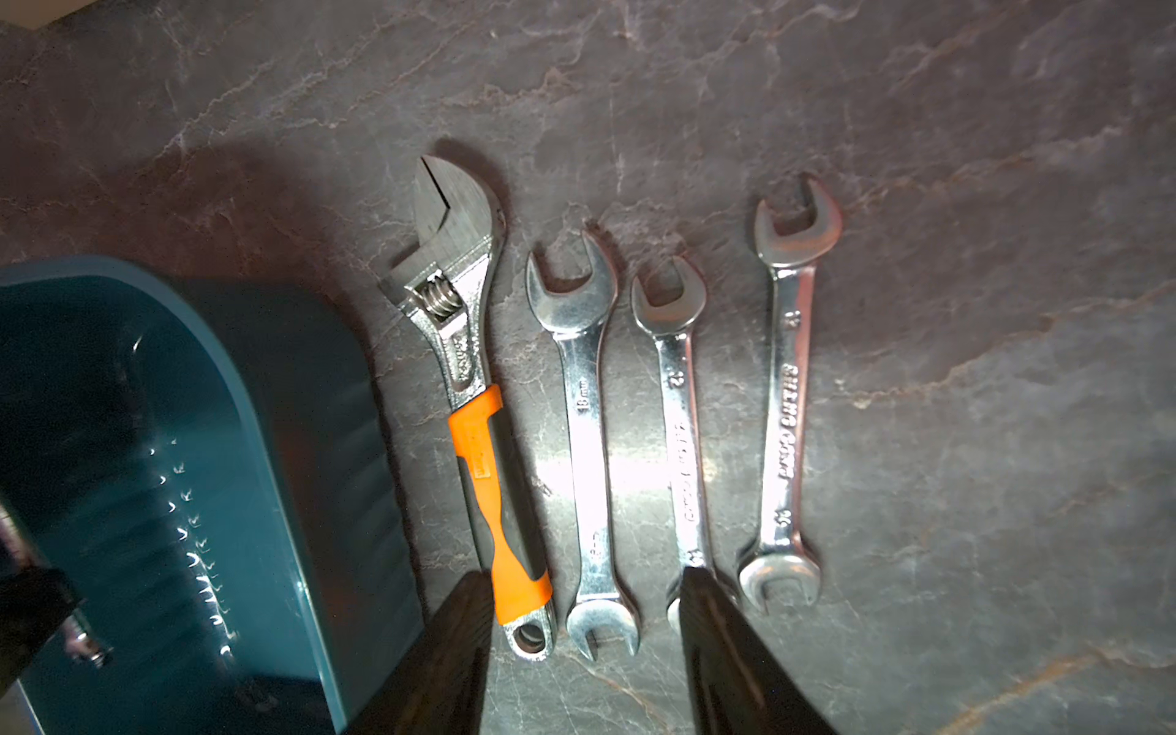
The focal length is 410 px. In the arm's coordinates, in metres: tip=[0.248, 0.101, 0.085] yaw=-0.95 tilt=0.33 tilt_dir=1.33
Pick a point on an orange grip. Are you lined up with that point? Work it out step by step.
Orange grip: pixel (476, 444)
Where the gripper would land: (625, 453)
Gap right in the picture ≈ -0.057 m
Gap up in the picture ≈ 0.004 m
Picture right, in the arm's axes = (cos(yaw), sin(yaw)) = (cos(-0.95), sin(-0.95)) = (0.582, -0.813)
Picture up, in the arm's axes = (-sin(yaw), cos(yaw)) = (0.813, 0.582)
Move = gap right × picture right + gap up × picture up = -0.057 × (0.582, -0.813) + 0.004 × (0.813, 0.582) = (-0.030, 0.049) m
Goal = tip + move = (0.248, 0.101) + (-0.030, 0.049) = (0.218, 0.150) m
Distance to move = √((-0.030)² + 0.049²) = 0.057 m
Lined up (within 0.02 m)? 0.057 ≥ 0.02, so no
